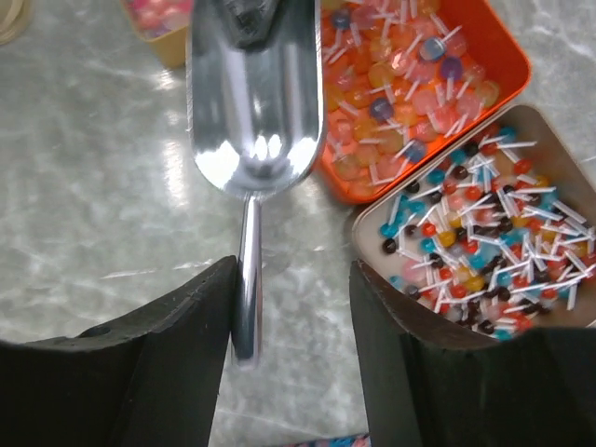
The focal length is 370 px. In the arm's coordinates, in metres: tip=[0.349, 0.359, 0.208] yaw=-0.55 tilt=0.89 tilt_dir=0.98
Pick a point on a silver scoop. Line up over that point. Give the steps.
Silver scoop: at (255, 162)
Going straight down, the gripper lands at: (290, 244)
Gap right in the picture: about -0.014 m
Gap up in the picture: about 0.043 m
Picture right, in the arm's axes = (cos(yaw), sin(yaw)) = (cos(-0.55), sin(-0.55)) = (0.853, -0.523)
Picture up, in the arm's axes = (-sin(yaw), cos(yaw)) = (0.523, 0.853)
Move = gap right * picture right + gap up * picture up = -0.014 * (0.853, -0.523) + 0.043 * (0.523, 0.853) = (0.011, 0.044) m
Target = tip + move = (0.349, 0.359) + (0.011, 0.044) = (0.360, 0.403) m
Length of the move = sqrt(0.011^2 + 0.044^2) = 0.045 m
Lined up before moving (within 0.02 m)? 0.045 >= 0.02, so no
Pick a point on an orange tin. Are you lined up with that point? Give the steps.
Orange tin: at (494, 48)
Going straight down, the gripper lands at: (290, 244)
Gap right in the picture: about 0.173 m
Gap up in the picture: about 0.168 m
Picture right, in the arm's axes = (cos(yaw), sin(yaw)) = (cos(-0.55), sin(-0.55)) = (0.853, -0.523)
Picture up, in the arm's axes = (-sin(yaw), cos(yaw)) = (0.523, 0.853)
Move = gap right * picture right + gap up * picture up = 0.173 * (0.853, -0.523) + 0.168 * (0.523, 0.853) = (0.235, 0.053) m
Target = tip + move = (0.349, 0.359) + (0.235, 0.053) = (0.584, 0.412) m
Length of the move = sqrt(0.235^2 + 0.053^2) = 0.241 m
Lined up (within 0.02 m)? 0.241 >= 0.02, so no
